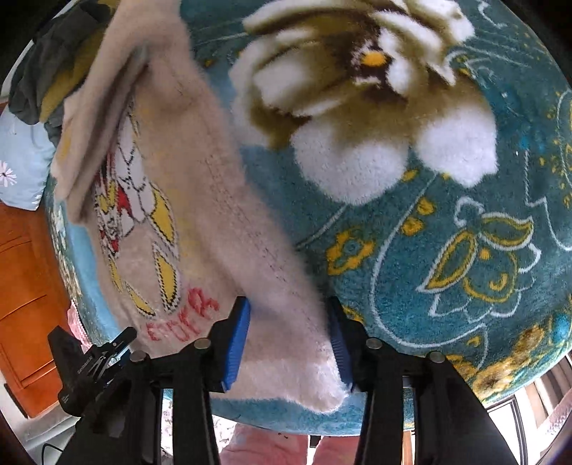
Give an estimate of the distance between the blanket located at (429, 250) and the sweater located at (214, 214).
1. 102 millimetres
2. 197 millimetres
1
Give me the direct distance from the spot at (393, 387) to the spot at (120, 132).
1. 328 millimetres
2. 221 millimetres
2
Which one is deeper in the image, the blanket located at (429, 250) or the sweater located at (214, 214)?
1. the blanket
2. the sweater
2
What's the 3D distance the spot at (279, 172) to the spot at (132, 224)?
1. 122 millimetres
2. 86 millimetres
1
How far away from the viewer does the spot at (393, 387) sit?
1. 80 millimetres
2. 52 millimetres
2
